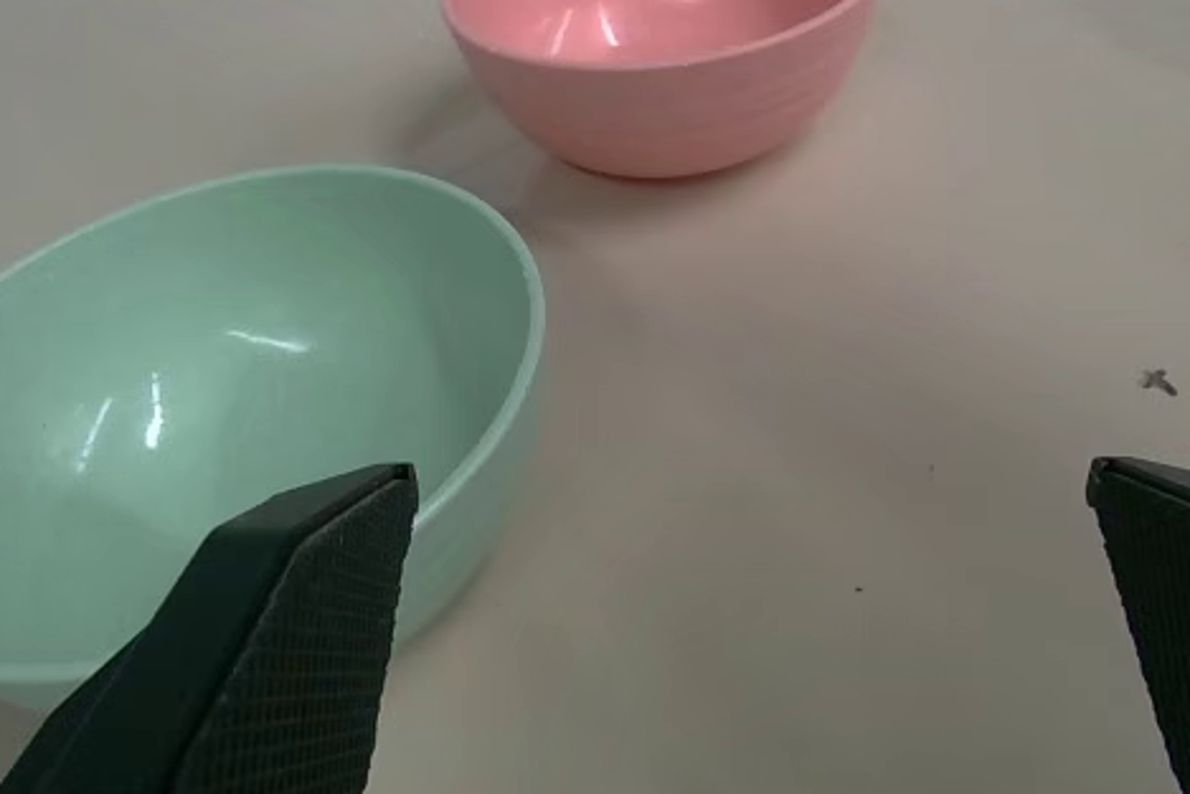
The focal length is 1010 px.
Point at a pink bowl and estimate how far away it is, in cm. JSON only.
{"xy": [666, 29], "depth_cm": 36.4}
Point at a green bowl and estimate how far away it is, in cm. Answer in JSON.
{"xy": [247, 338], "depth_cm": 26.0}
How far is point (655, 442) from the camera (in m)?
0.24
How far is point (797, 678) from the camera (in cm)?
19.1
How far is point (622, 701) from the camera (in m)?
0.19
